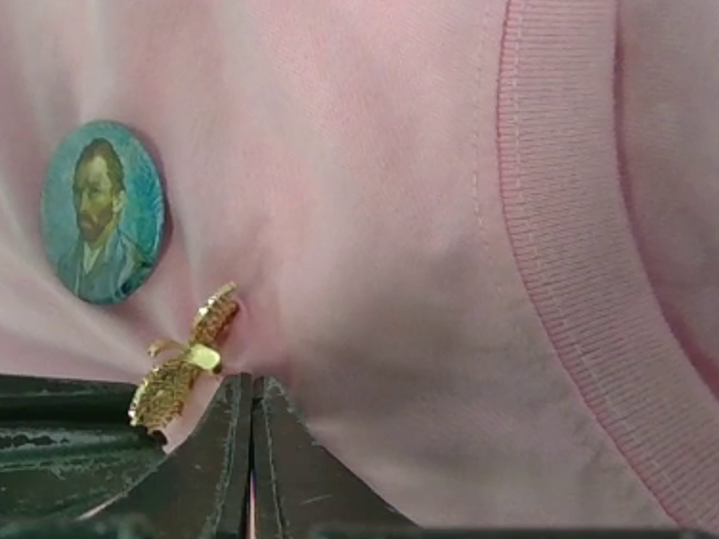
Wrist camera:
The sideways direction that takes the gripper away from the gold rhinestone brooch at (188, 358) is right.
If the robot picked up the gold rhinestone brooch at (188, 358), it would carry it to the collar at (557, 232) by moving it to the right in the frame.
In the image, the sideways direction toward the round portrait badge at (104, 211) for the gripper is left.
